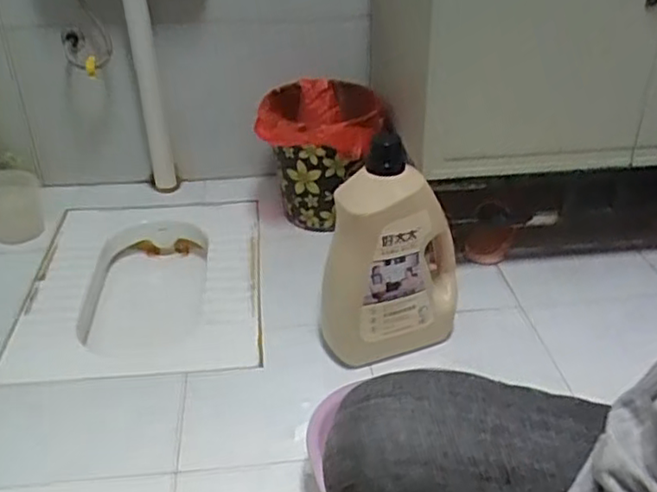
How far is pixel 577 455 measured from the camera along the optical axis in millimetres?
373

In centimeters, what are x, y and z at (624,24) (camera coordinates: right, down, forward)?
(44.4, -33.2, 100.9)

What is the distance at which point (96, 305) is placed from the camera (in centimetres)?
140.3

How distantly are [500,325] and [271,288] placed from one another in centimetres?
41.2

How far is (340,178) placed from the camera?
133.6 cm

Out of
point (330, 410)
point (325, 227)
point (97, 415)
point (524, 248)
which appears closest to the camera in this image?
point (330, 410)

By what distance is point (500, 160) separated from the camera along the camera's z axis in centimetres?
112.8

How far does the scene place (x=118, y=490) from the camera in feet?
3.009

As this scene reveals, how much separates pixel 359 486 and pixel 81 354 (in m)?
0.819

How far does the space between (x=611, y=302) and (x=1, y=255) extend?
117.5 cm

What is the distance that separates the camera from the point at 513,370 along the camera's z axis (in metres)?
1.150

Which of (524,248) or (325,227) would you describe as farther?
(325,227)

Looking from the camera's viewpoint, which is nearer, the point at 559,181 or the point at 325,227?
the point at 559,181

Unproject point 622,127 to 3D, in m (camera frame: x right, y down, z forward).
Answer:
(0.489, -0.197, 1.118)

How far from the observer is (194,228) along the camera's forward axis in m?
1.512

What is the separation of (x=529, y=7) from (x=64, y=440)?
924 millimetres

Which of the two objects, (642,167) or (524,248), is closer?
(642,167)

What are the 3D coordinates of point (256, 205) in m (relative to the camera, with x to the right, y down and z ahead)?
(-0.161, -0.092, 1.500)

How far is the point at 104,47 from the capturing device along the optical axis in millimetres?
1363

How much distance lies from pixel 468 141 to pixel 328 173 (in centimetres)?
31.8

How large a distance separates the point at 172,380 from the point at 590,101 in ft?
2.646

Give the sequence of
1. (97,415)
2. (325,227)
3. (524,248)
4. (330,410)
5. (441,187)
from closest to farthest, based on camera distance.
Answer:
(330,410) → (97,415) → (441,187) → (524,248) → (325,227)

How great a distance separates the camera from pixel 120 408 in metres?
1.043
